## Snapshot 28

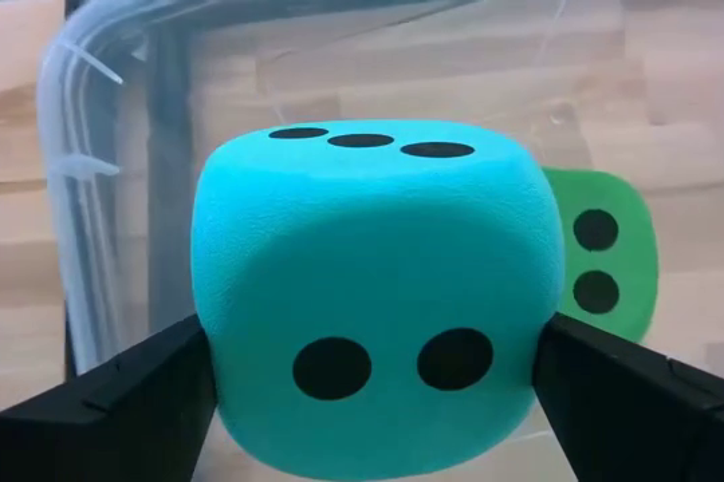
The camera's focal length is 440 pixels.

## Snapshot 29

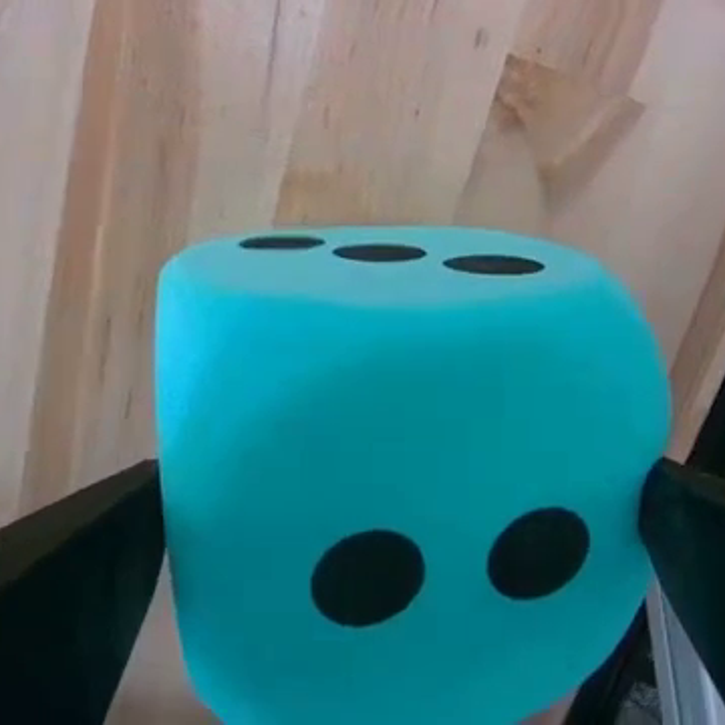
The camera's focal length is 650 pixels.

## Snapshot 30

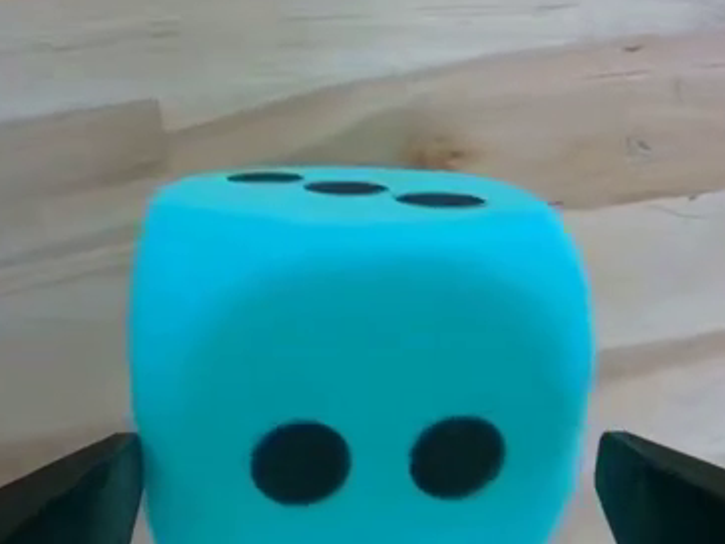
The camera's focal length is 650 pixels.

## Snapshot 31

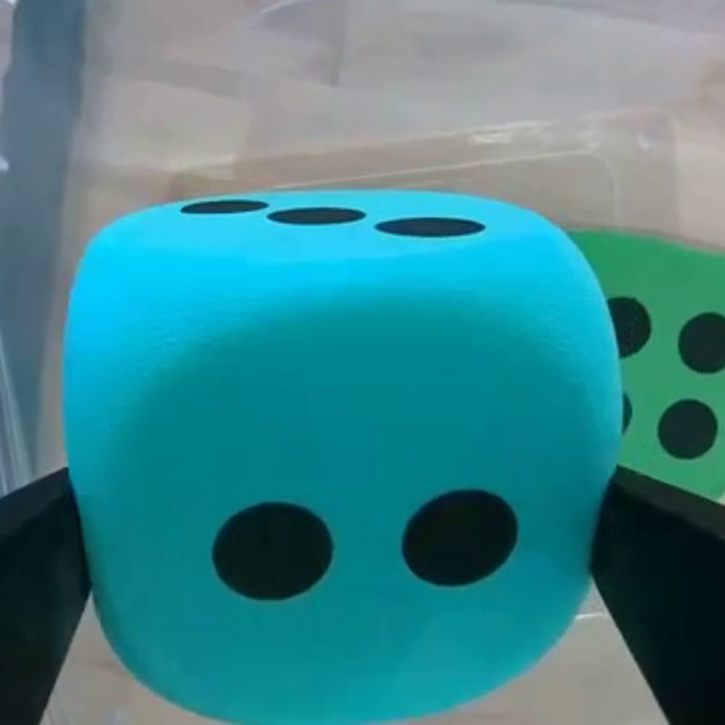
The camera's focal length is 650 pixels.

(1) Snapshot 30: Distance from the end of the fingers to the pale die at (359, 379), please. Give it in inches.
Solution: Roughly 0.8 inches.
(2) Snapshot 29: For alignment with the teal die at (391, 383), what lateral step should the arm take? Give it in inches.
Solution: Left by 0.2 inches.
